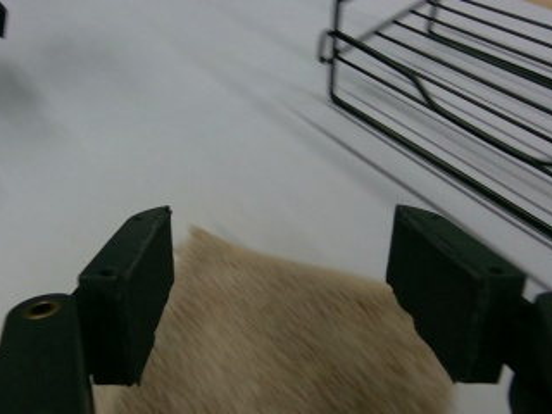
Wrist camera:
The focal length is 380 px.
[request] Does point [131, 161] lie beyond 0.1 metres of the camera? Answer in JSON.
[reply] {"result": true}
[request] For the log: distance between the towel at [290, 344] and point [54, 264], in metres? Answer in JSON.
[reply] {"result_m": 0.129}
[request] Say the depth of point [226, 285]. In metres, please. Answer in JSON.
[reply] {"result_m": 0.174}
